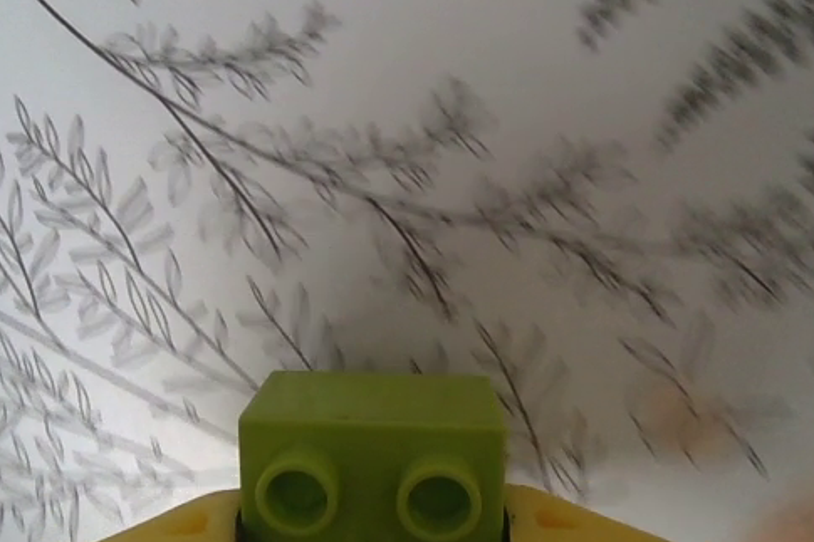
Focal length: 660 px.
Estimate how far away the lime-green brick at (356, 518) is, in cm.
7.9
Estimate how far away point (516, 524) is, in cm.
7.9
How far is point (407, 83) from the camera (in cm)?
9.5
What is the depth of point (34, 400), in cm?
10.9
